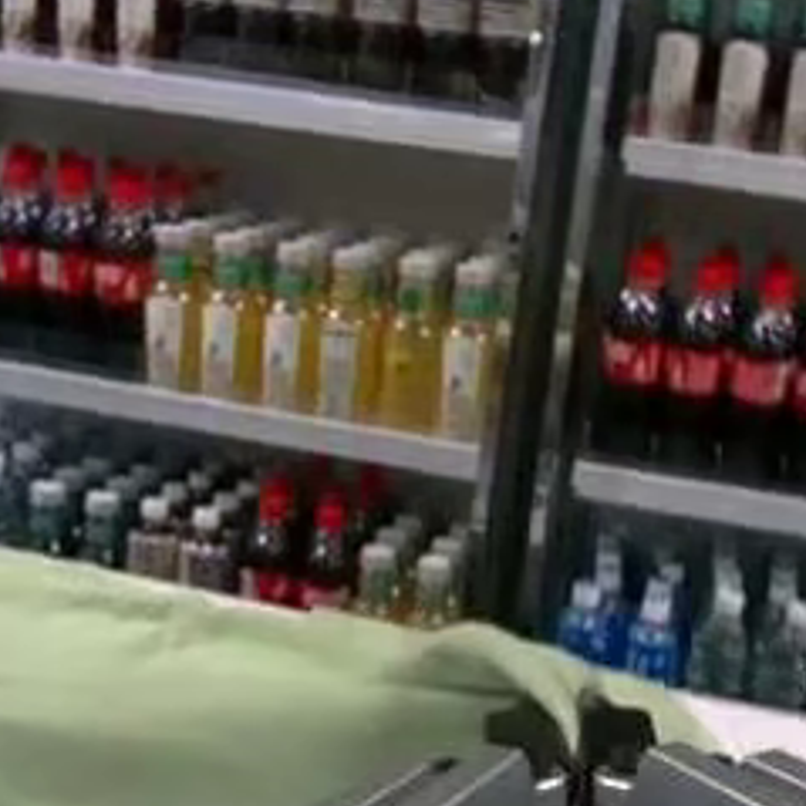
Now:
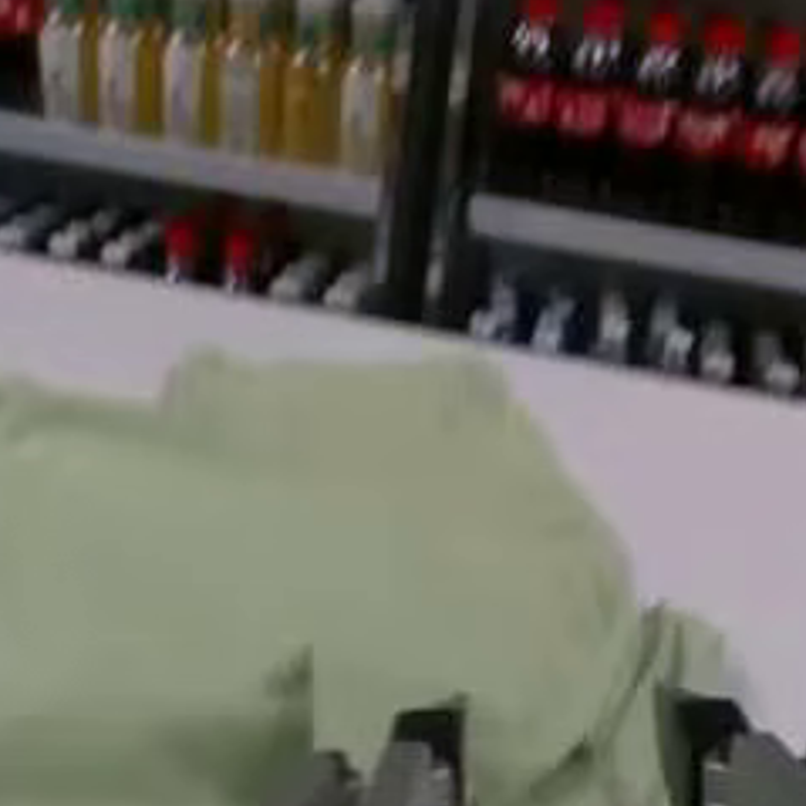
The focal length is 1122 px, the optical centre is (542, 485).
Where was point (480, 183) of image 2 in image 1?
[585, 446]
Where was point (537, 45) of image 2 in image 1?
[646, 306]
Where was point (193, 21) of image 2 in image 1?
[297, 289]
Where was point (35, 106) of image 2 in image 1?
[139, 372]
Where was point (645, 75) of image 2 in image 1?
[760, 334]
